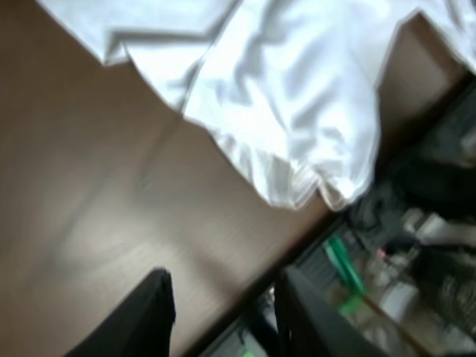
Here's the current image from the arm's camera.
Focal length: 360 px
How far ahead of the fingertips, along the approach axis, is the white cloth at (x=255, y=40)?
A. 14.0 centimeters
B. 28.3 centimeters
B.
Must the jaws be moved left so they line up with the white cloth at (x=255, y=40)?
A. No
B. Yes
A.
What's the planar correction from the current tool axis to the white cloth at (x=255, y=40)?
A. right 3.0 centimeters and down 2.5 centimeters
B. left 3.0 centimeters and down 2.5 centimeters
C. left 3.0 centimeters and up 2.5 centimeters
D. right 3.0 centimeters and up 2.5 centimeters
D.
